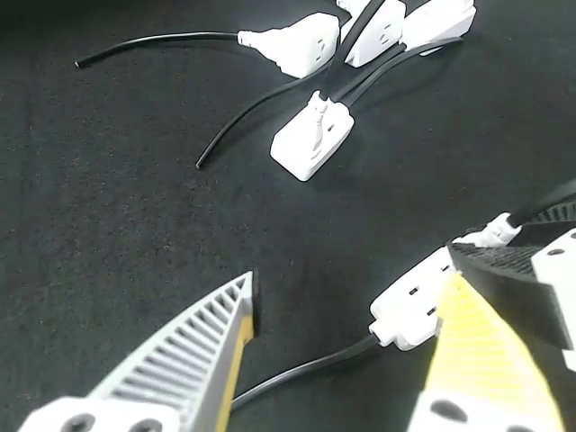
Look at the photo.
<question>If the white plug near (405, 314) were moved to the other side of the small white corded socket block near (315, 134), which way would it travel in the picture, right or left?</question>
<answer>Left</answer>
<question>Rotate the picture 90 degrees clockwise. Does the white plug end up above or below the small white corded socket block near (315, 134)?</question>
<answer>Below</answer>
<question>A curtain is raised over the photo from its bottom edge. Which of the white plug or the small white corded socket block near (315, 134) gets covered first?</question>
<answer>The white plug</answer>
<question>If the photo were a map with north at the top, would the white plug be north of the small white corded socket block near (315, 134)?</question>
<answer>No</answer>
